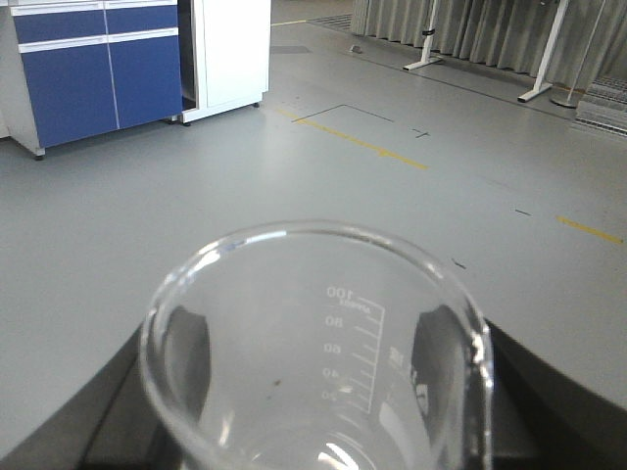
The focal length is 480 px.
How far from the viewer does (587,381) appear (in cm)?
142.0

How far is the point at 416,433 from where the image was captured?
0.117 metres

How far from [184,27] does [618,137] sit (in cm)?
284.3

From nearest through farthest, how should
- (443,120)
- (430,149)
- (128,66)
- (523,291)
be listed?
(523,291) < (128,66) < (430,149) < (443,120)

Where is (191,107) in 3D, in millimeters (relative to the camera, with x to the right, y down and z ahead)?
(-699, -642, 2767)

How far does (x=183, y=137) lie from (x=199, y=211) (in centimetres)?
78.0

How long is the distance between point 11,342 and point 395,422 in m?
1.517

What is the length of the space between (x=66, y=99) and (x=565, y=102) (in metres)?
3.488

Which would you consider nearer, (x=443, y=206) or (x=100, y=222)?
(x=100, y=222)

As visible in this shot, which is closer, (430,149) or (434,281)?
(434,281)

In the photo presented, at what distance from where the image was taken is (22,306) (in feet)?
4.795

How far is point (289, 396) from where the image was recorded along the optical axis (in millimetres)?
137

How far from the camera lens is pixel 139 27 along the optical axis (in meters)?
2.295

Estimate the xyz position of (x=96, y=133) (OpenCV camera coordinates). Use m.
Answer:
(-1.056, -0.418, 2.360)

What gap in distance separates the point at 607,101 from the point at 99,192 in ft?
11.052

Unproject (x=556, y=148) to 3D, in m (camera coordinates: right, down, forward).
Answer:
(1.491, -0.438, 2.995)

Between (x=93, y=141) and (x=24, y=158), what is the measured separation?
1.093 feet

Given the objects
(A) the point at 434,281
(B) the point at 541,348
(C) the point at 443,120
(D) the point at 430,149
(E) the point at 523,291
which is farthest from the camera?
(C) the point at 443,120

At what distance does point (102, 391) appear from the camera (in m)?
0.090

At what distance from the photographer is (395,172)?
2.510 m

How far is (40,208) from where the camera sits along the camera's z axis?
1920mm

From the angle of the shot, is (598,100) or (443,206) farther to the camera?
(598,100)

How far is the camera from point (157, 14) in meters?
2.335
